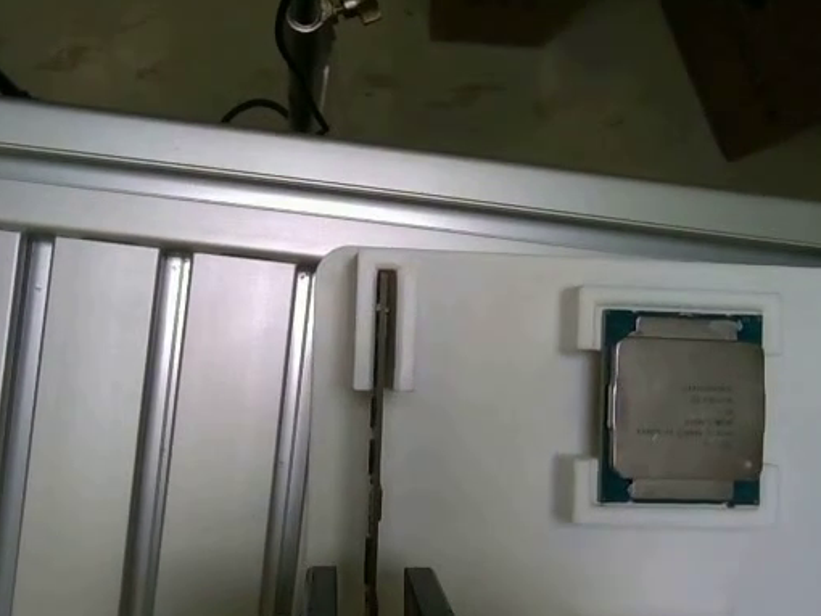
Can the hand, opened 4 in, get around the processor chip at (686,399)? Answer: Yes.
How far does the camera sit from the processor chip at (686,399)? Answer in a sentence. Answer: The processor chip at (686,399) sits 6.6 in from the camera.
